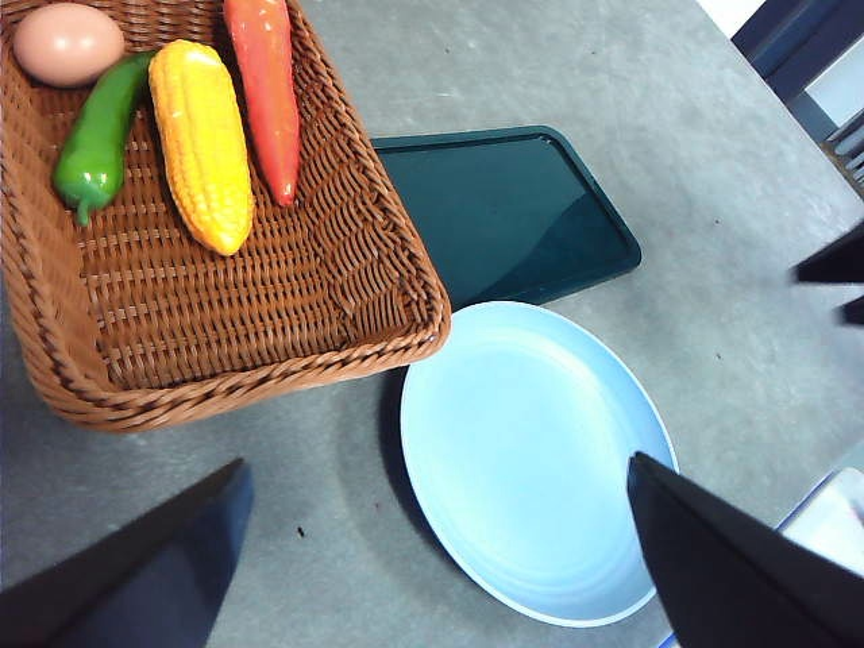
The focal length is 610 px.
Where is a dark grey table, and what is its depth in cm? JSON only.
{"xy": [542, 80], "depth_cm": 64.2}
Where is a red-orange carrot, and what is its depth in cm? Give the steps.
Pixel: (266, 88)
Opposite edges: (246, 105), (294, 94)
Apparent span = √((294 − 246)² + (105 − 94)²) = 49 px
Real span ≈ 3.1 cm
Depth = focal length × real span ÷ apparent span = 610 × 3.1 ÷ 49 = 38.6 cm
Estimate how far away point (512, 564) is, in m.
0.35
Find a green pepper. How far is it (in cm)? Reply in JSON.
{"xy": [91, 139], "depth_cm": 31.8}
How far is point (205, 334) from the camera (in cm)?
32.7
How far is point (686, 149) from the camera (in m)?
0.71
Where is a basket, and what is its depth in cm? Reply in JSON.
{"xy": [272, 290], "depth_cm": 35.7}
